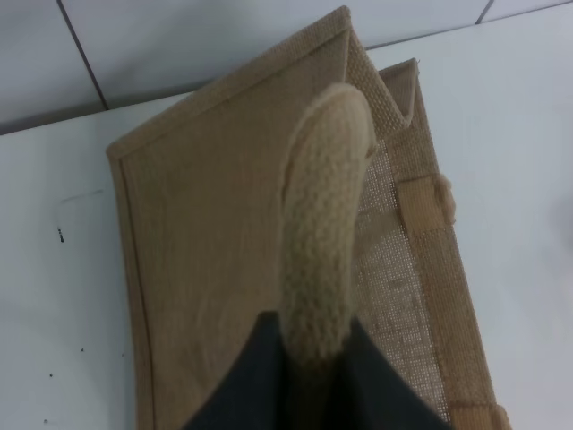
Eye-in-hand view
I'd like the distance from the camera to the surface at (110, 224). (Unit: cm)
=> I'd say 47.0 cm.
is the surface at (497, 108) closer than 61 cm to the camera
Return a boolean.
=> true
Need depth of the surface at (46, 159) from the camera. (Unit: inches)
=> About 18.8 in from the camera.
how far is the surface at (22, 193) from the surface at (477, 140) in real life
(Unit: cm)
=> 39.4 cm
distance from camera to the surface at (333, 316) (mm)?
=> Roughly 96 mm.
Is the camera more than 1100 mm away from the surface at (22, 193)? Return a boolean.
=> false
